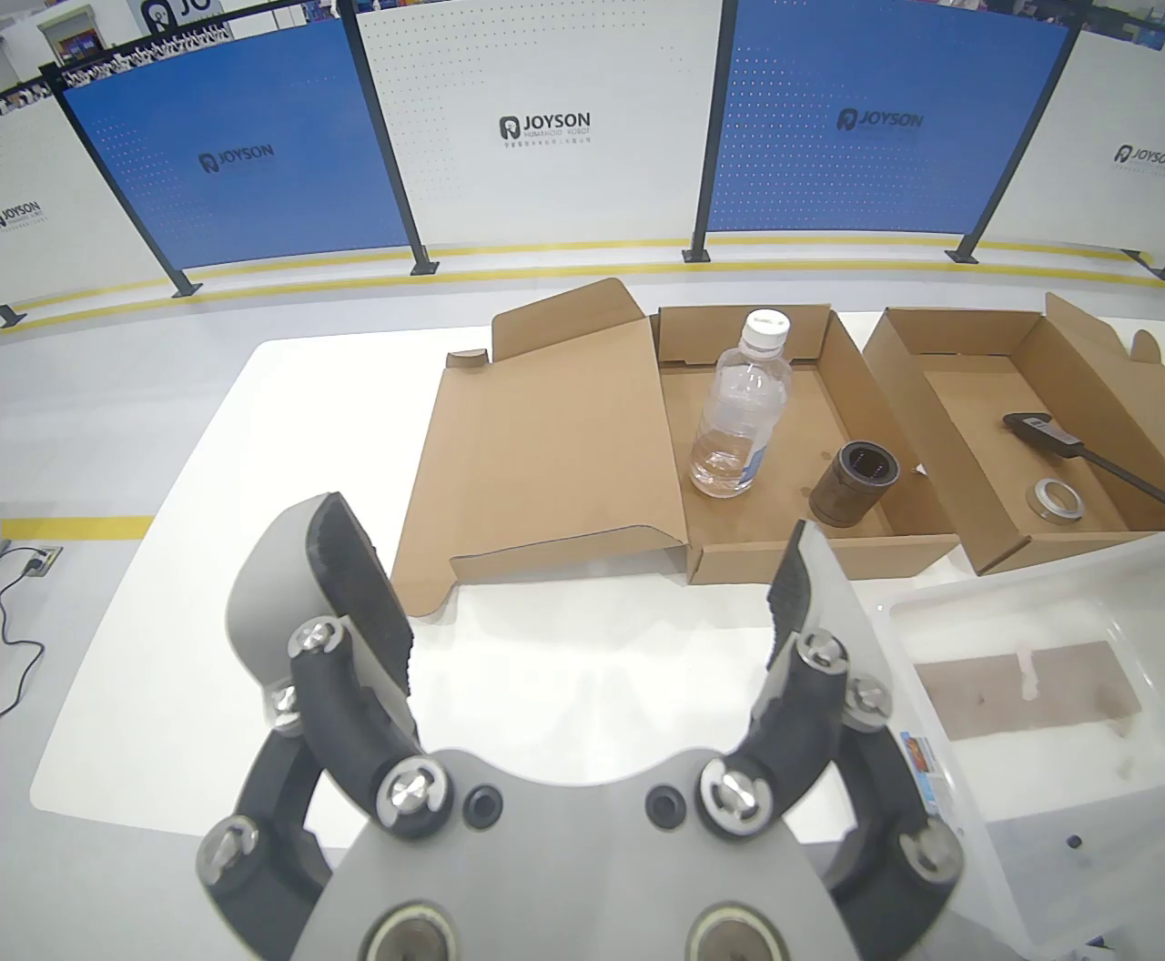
- How far should the jaws open to grab the bottle at (750, 389)? In centimeters, please. Digits only.
= 5.6
- distance from camera to the cardboard box at (948, 371)? In centimeters, please. Digits only.
= 52.5
